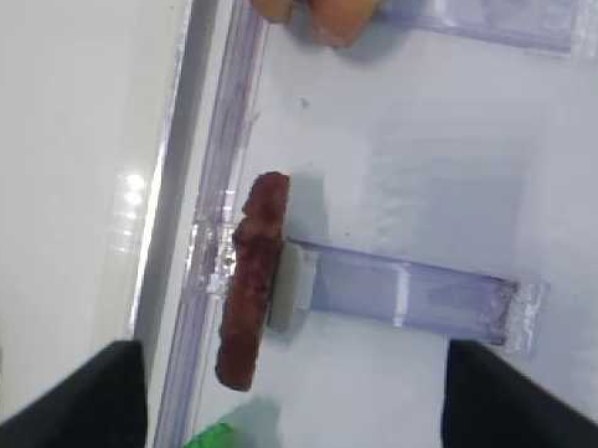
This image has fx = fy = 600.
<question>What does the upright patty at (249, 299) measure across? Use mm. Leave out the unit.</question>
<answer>15</answer>
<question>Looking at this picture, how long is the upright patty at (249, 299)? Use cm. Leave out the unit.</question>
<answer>8.6</answer>
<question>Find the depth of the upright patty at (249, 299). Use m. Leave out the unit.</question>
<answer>0.212</answer>
